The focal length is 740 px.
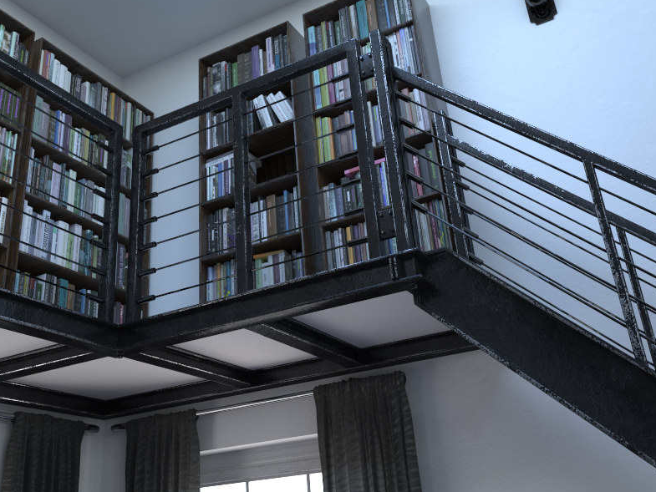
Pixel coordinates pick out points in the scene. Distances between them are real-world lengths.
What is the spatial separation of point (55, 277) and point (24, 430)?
668 millimetres

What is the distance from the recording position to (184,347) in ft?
9.59

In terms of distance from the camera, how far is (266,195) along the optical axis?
348 cm

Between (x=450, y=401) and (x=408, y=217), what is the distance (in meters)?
1.02

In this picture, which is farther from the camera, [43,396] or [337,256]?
[43,396]

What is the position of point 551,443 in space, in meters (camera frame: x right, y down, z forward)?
(0.80, 0.70, 2.75)

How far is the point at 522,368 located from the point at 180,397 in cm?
197

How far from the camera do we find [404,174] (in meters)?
2.36

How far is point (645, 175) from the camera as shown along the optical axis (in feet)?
6.60

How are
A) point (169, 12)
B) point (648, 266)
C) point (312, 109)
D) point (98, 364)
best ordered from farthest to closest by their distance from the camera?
point (169, 12), point (312, 109), point (98, 364), point (648, 266)

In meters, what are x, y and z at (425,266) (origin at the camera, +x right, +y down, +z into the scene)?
(0.29, 0.06, 2.25)

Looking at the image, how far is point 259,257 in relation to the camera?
3.32 metres

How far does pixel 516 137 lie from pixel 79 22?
2.50m

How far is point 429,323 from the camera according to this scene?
2862 mm

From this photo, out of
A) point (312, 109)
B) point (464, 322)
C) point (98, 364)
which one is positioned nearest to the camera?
point (464, 322)

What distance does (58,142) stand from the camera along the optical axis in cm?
356

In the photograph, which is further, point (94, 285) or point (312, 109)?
point (94, 285)

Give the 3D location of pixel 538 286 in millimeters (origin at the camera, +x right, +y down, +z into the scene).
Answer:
(819, 157, 2941)

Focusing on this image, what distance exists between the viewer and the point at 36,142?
11.2ft

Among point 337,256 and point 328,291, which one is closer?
point 328,291

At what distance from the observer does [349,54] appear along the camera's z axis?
2538mm

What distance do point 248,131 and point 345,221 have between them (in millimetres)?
788

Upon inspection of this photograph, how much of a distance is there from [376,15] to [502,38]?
588mm
